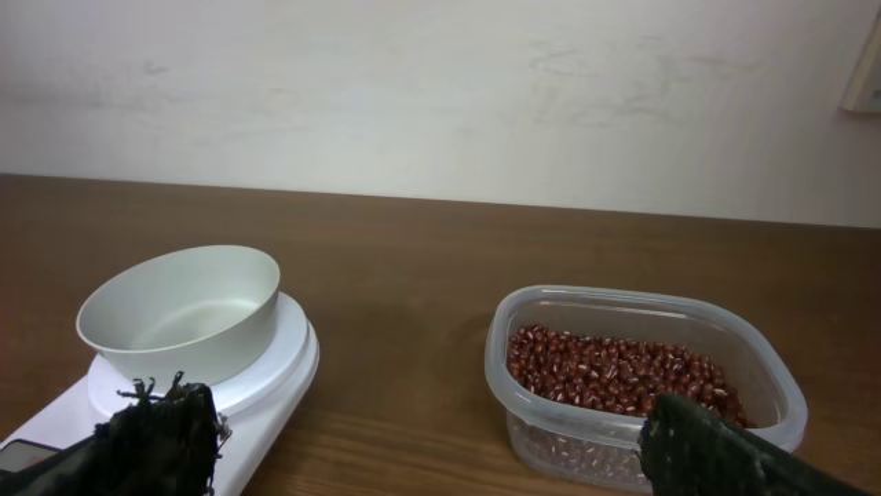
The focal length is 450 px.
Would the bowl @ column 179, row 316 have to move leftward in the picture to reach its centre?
no
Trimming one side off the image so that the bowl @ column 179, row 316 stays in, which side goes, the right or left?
right
